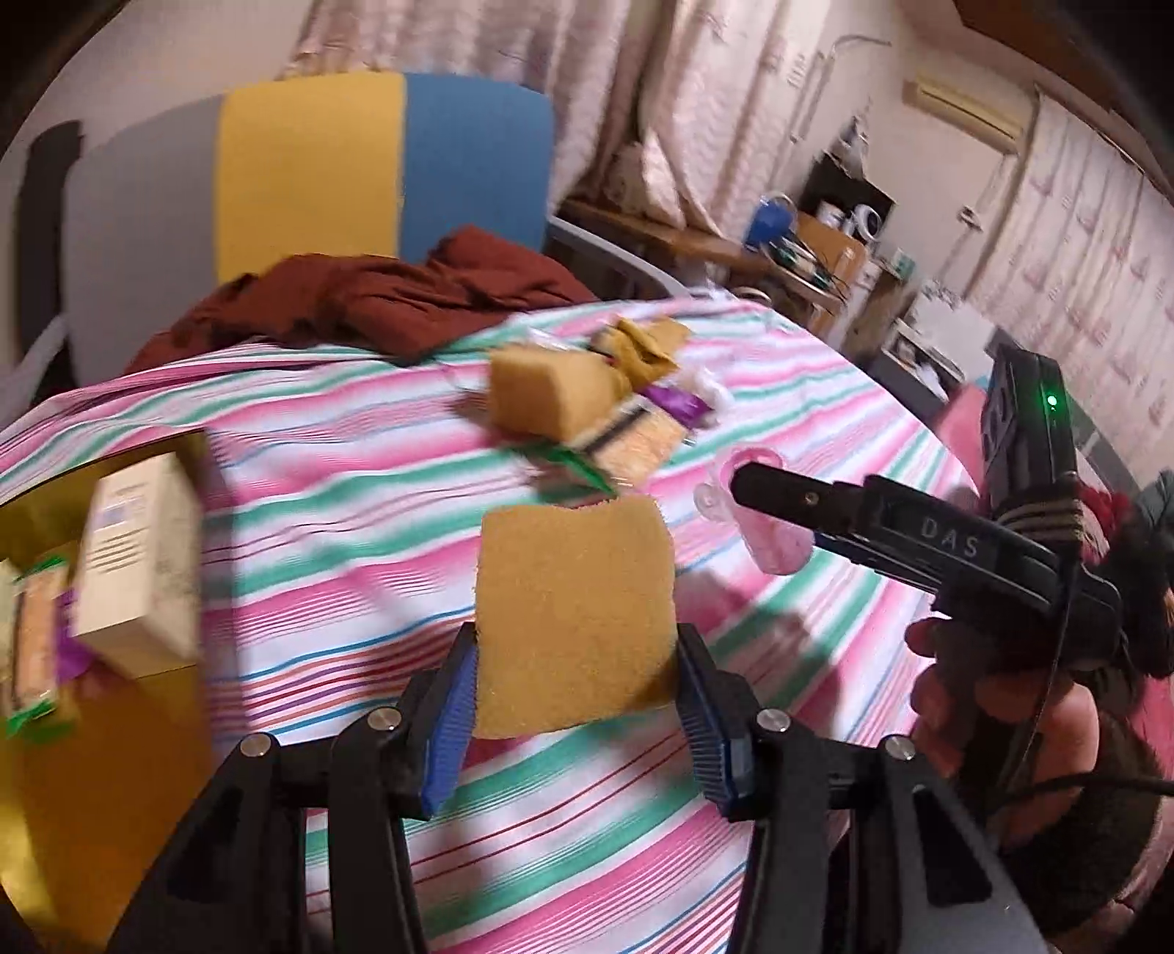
Centring the dark red cloth at (x=389, y=306) horizontally in the photo means moving it to the right.
Pushing the dark red cloth at (x=389, y=306) to the yellow sponge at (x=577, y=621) moves it, in depth from the camera, closer
Carrying the dark red cloth at (x=389, y=306) to the yellow sponge means a horizontal move to the right in the frame.
the on-screen vertical direction for getting the yellow sponge to the dark red cloth at (x=389, y=306) is up
